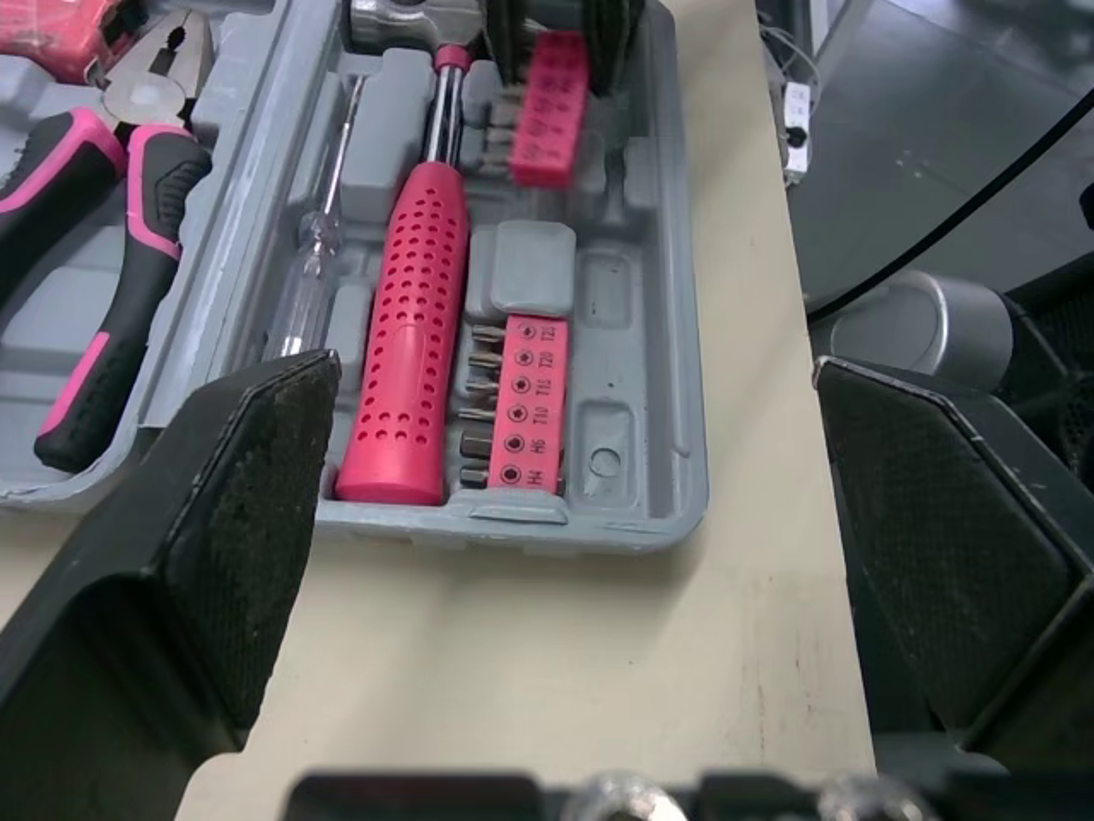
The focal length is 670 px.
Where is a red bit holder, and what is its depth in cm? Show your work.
Pixel: (525, 454)
Edge pixels: (499, 400), (563, 407)
Size in pixels = √((563 − 499)² + (407 − 400)²) = 64 px
Real size ≈ 1.6 cm
Depth = focal length × real size / size in pixels = 670 × 1.6 / 64 = 16.8 cm
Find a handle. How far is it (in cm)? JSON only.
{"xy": [168, 163], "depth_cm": 17.5}
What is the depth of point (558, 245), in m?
0.19
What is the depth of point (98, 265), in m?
0.18
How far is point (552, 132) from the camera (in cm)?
18.2
